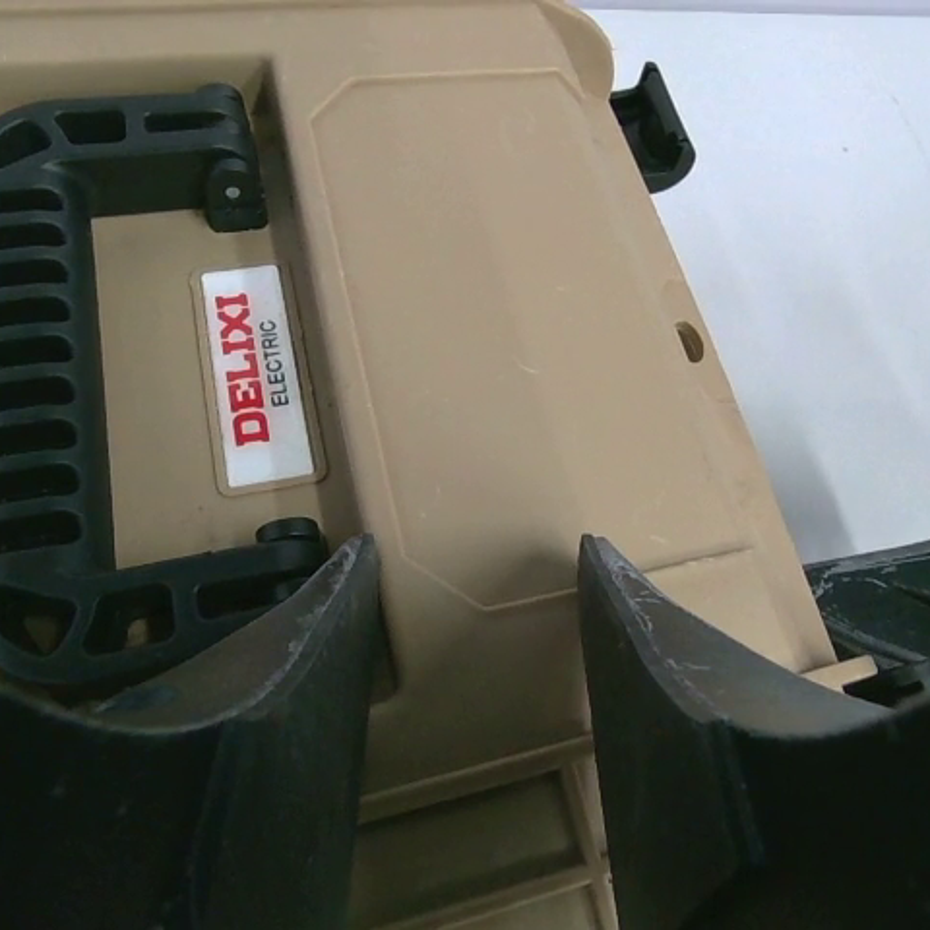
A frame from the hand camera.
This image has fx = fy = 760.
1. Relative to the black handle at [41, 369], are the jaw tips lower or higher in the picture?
lower
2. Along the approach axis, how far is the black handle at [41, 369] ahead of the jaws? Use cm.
3.2
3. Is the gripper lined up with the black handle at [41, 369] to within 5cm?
no
